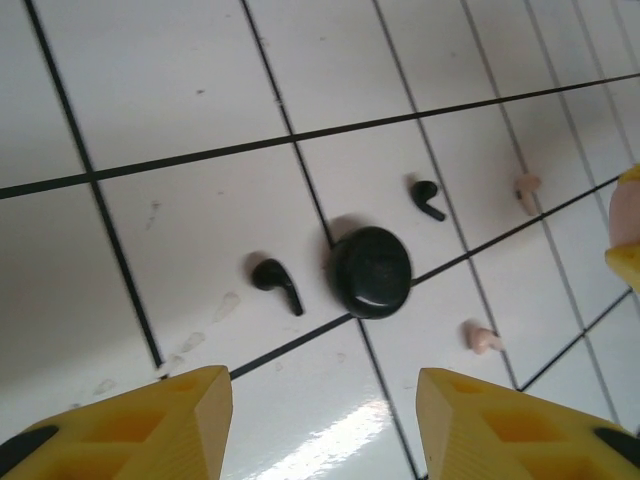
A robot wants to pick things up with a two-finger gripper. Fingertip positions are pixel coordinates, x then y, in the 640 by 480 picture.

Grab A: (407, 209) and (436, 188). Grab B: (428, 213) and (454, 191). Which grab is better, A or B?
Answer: A

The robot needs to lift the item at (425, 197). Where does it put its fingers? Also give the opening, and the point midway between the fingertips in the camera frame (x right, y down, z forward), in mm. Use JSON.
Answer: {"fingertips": [[403, 162], [450, 243]], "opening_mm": 60, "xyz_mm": [69, -24, 251]}

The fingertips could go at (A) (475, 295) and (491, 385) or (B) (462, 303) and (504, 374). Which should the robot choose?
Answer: A

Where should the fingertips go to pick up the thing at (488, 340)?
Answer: [[479, 314], [486, 366]]

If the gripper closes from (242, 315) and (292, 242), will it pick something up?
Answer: Yes

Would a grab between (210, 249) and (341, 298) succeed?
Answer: No

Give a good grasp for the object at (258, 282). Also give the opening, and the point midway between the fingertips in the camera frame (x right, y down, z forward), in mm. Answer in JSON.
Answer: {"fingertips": [[246, 325], [299, 242]], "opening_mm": 49, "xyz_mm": [-21, 19, 191]}

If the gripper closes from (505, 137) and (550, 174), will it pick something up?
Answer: No

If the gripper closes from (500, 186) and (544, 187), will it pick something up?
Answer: Yes

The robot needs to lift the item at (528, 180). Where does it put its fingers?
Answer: [[499, 165], [545, 204]]

